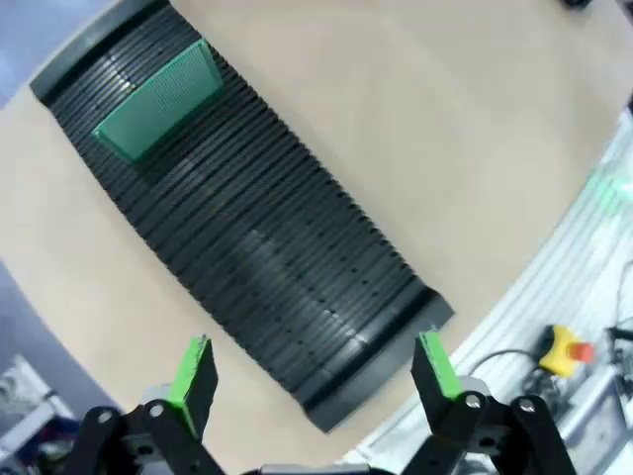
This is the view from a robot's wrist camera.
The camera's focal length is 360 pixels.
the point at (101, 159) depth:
0.31 m
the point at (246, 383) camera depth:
0.34 m
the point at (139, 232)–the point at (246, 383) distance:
0.18 m
